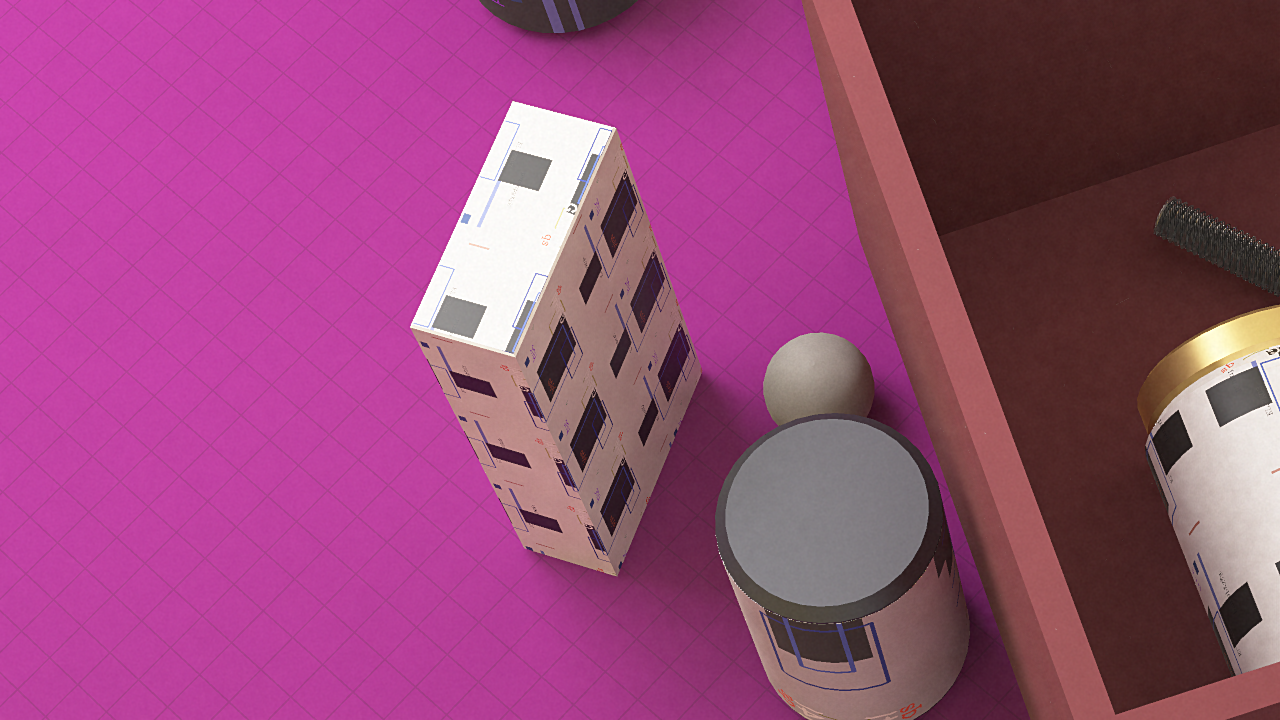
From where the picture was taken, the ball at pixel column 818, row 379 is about 117.8 cm away.
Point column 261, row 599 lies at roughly 122.1 cm from the camera.
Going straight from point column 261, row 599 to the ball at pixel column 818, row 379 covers 22.1 cm.
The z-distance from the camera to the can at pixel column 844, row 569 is 106.6 cm.
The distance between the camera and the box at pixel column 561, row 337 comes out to 107.8 cm.
